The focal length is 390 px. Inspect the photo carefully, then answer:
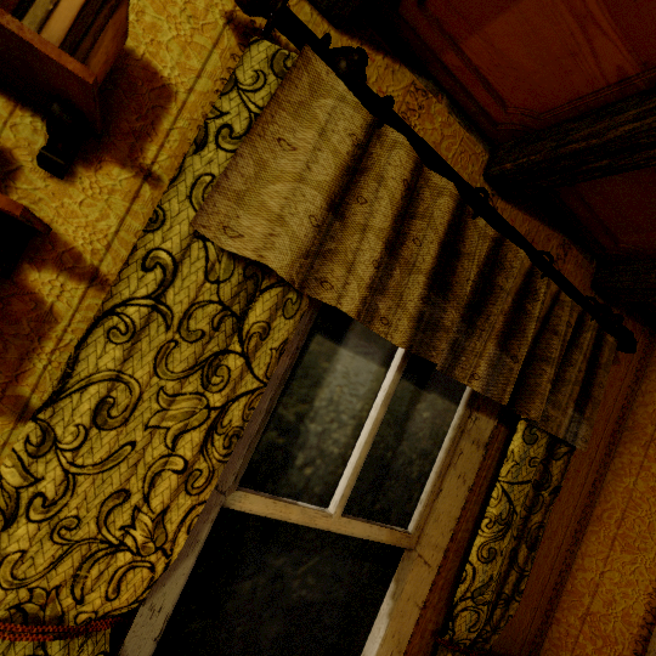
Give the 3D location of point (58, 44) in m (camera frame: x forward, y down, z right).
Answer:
(0.67, -0.47, -0.45)

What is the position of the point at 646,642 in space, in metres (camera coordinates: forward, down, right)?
(1.70, 1.42, 1.44)

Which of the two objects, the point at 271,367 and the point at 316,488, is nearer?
the point at 271,367

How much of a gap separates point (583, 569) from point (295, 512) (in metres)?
1.76

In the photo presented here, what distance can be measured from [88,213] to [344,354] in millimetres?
821

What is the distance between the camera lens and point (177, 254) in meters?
0.83

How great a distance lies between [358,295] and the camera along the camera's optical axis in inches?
39.0

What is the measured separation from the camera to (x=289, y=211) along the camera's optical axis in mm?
866

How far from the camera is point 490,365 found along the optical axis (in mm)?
1284

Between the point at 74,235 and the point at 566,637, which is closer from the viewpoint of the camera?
the point at 74,235

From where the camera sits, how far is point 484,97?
1.29m

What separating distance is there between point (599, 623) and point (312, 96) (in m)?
2.58

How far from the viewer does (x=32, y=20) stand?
2.12 feet

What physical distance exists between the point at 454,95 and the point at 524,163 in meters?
0.33

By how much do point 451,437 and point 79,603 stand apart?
1.29 metres

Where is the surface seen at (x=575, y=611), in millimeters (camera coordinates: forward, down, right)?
(1946, 1461, 1270)

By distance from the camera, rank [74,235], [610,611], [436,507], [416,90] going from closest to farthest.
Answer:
[74,235]
[416,90]
[436,507]
[610,611]

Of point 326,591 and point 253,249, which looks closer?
point 253,249

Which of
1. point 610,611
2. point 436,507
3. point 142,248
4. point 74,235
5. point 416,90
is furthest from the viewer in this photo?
point 610,611

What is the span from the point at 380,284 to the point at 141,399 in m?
0.64

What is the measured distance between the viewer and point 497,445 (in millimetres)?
1656

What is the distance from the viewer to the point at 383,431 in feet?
4.71

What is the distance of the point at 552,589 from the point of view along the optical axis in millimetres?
1973
